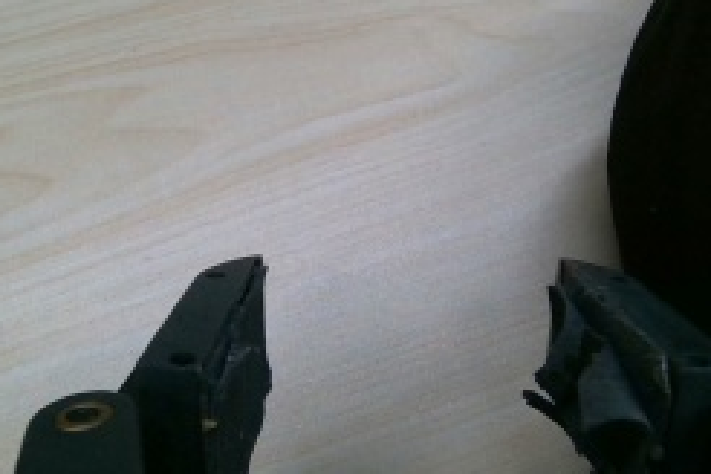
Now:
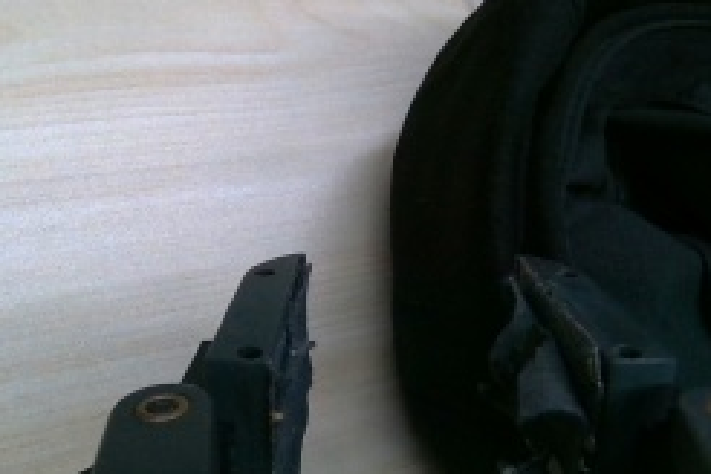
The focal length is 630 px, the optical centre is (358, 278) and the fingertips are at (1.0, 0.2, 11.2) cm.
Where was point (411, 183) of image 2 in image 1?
[635, 190]
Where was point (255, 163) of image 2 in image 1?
[448, 205]
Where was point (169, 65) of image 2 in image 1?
[344, 125]
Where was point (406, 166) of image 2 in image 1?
[624, 170]
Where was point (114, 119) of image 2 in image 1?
[299, 193]
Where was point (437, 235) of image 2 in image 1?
[683, 248]
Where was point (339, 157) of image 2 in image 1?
[542, 178]
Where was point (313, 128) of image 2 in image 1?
[506, 153]
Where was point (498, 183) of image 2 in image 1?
out of view
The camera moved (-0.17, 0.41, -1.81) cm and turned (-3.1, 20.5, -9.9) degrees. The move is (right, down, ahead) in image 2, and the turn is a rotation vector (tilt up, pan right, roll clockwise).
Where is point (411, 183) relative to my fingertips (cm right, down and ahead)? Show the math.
Match in image 1: (635, 190)
Lens distortion: small
With the camera's turn undone = (635, 190) rotated by (3.1, -20.5, 9.9) degrees = (408, 191)
Shift in y = 191 − 183 = 8 px, too small to triangulate
Depth ≈ 16.8 cm
Right of the camera = (x − centre x) × depth ÷ focal length = (411 − 358) × 16.8 ÷ 630 = 1.4 cm
Down from the camera = (y − centre y) × depth ÷ focal length = (183 − 278) × 16.8 ÷ 630 = -2.5 cm
Offset = (right, down, depth) − fingertips = (1.4, -2.5, 16.8) − (1.0, 0.2, 11.2) = (0.4, -2.7, 5.6) cm
Between the fingers? no
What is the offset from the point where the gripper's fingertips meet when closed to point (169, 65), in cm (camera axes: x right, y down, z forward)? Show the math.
Match in image 1: (344, 125)
Lens distortion: small
With the camera's turn undone = (344, 125) rotated by (3.1, -20.5, 9.9) degrees = (139, 56)
Shift in x = 139 − 169 = -30 px
Pixels from centre = 139 − 358 = -219 px
Depth = (focal length × move right − pixels from centre × move ahead) ÷ shift = (630 × (-0.17) − (-219) × (-1.81)) ÷ (-30) = (-107.1 − 396.39) ÷ (-30) = -503.49 ÷ (-30) = 16.8 cm
Right of the camera = (x − centre x) × depth ÷ focal length = (169 − 358) × 16.8 ÷ 630 = -5.0 cm
Down from the camera = (y − centre y) × depth ÷ focal length = (65 − 278) × 16.8 ÷ 630 = -5.7 cm
Offset = (right, down, depth) − fingertips = (-5.0, -5.7, 16.8) − (1.0, 0.2, 11.2) = (-6.0, -5.9, 5.6) cm
Between the fingers? no
